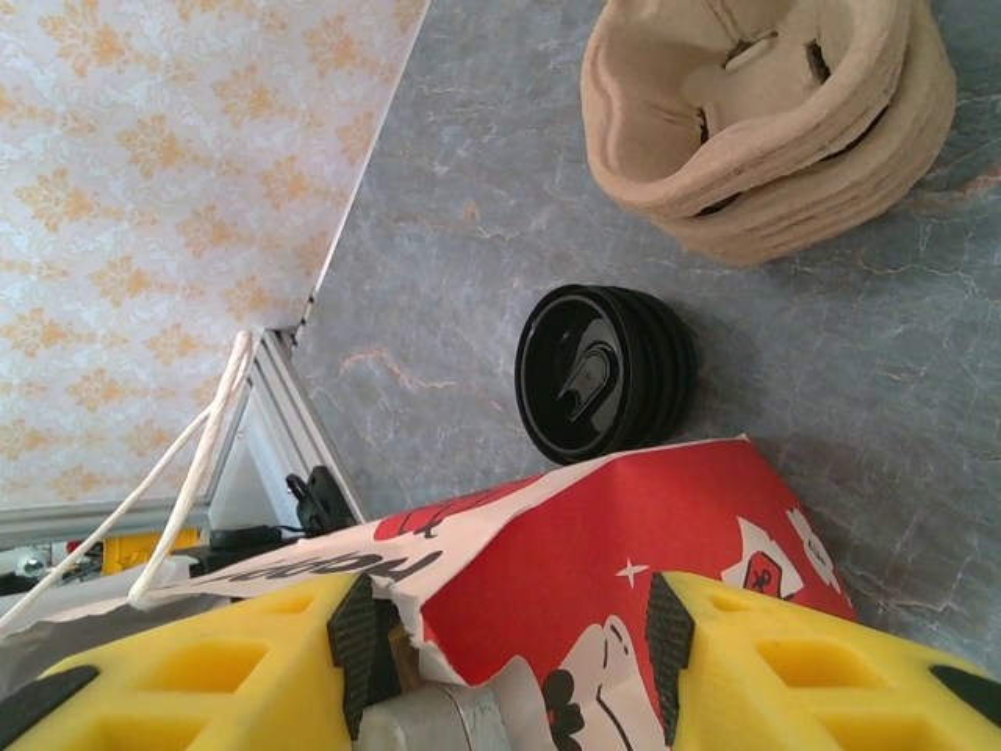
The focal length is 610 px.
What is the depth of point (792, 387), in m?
0.285
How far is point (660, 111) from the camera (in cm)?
23.6
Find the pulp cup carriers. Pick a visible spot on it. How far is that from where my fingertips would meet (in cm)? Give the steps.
Where the fingertips would meet: at (509, 600), depth ≈ 9.3 cm
Pulp cup carriers: at (782, 125), depth ≈ 17.5 cm
Forward = object depth - fingertip depth = 17.5 - 9.3 = 8.2 cm
Right of the fingertips ≈ 7.9 cm
Down from the fingertips ≈ -10.6 cm
Total distance = √(forward² + right² + down²) = √(8.2² + 7.9² + (-10.6)²) = 15.6 cm
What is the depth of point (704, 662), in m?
0.069
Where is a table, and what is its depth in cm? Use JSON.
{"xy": [878, 407], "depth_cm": 25.8}
